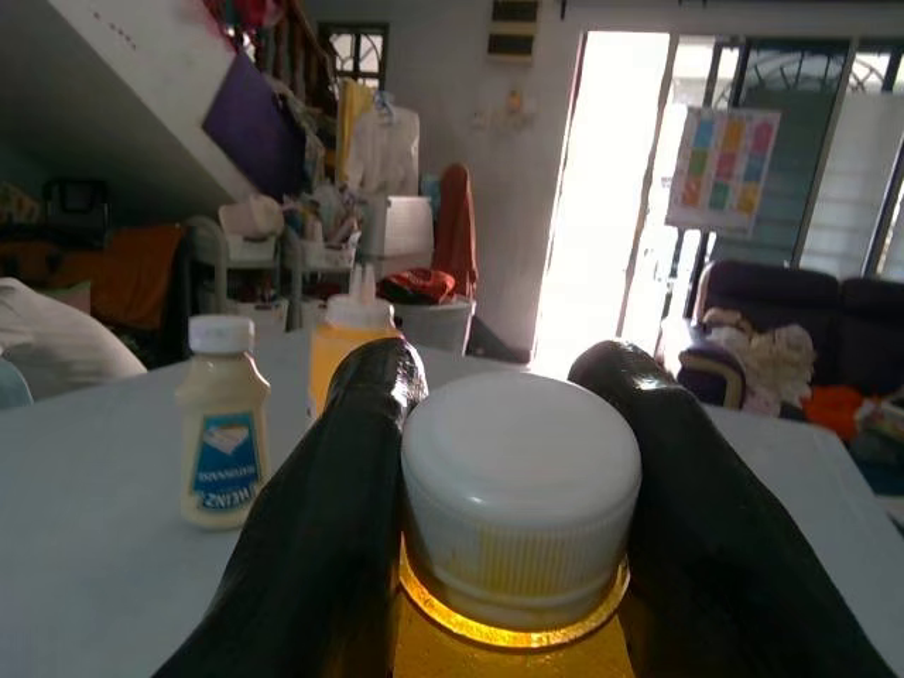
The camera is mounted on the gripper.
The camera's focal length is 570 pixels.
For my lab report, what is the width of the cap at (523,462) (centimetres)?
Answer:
2.5 centimetres
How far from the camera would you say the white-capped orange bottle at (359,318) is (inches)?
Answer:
13.0 inches
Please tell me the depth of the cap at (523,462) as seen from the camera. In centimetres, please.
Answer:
6.3 centimetres
